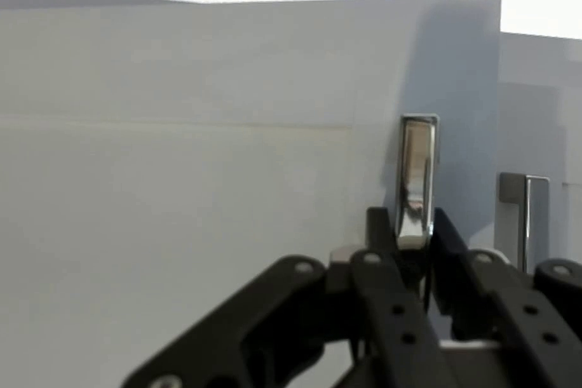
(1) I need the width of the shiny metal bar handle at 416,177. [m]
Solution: About 0.011 m.
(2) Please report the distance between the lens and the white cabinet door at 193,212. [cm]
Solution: About 25.6 cm.
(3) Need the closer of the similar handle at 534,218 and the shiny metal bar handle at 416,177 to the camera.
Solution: The shiny metal bar handle.
